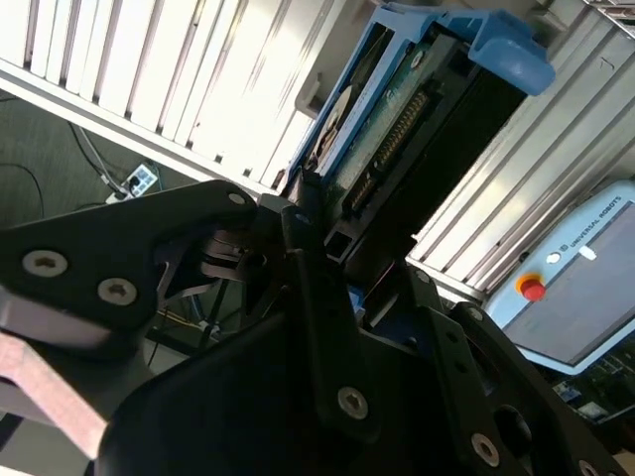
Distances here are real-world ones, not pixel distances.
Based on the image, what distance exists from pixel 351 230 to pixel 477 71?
5.5cm

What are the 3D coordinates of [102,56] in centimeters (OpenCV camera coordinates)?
(-24.5, -20.7, 44.8)

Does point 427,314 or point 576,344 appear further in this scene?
point 576,344

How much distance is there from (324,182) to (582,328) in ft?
2.03

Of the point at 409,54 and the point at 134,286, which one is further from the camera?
the point at 409,54

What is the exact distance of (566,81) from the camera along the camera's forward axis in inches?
17.48

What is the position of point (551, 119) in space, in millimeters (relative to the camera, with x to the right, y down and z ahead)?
(282, -140, 467)

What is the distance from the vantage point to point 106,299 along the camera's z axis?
66 mm

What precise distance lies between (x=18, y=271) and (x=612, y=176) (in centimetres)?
62.0

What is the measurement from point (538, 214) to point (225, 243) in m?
0.54

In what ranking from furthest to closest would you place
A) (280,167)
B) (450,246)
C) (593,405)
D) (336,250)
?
(593,405) > (450,246) > (280,167) > (336,250)

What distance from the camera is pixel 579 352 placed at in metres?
0.62

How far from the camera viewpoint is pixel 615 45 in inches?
16.63

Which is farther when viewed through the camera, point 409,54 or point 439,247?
point 439,247

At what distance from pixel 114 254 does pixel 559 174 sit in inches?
22.06

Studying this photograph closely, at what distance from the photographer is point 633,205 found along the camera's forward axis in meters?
0.48

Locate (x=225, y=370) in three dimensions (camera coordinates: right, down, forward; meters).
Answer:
(-0.016, 0.023, 0.068)

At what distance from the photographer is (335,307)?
0.279 ft

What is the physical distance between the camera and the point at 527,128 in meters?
0.47

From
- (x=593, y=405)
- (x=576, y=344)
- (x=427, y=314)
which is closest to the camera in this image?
(x=427, y=314)

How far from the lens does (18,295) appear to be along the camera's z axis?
6.1cm

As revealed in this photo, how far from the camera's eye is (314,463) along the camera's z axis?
0.198 feet

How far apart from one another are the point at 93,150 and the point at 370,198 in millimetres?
1538
